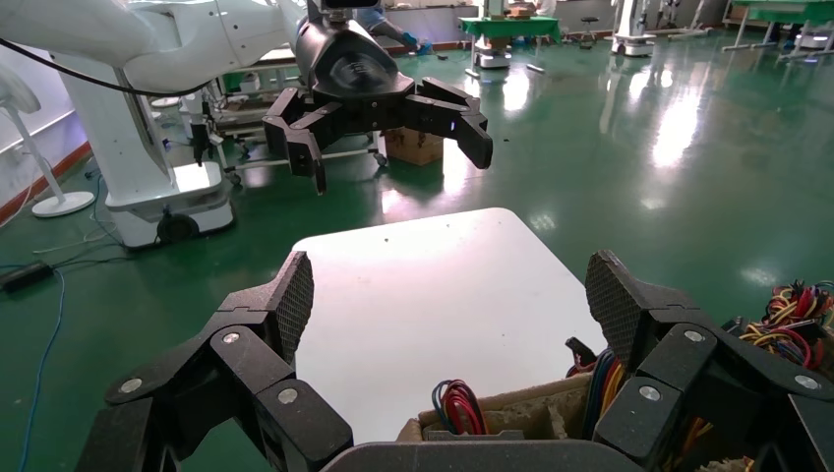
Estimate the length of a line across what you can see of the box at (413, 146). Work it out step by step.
Physical size ~ 45.1 cm
Opposite edges: (386, 140), (443, 154)
Size in the image = sqrt((443 - 386)**2 + (154 - 140)**2) = 59 px
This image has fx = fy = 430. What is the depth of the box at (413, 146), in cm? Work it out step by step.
Distance from the camera = focal length * physical size / size in the image = 430 * 45.1 / 59 = 328.7 cm
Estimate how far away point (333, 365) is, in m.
0.71
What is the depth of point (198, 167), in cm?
236.0
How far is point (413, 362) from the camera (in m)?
0.71
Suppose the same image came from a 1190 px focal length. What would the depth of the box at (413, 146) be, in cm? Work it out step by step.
Distance from the camera = focal length * physical size / size in the image = 1190 * 45.1 / 59 = 909.6 cm
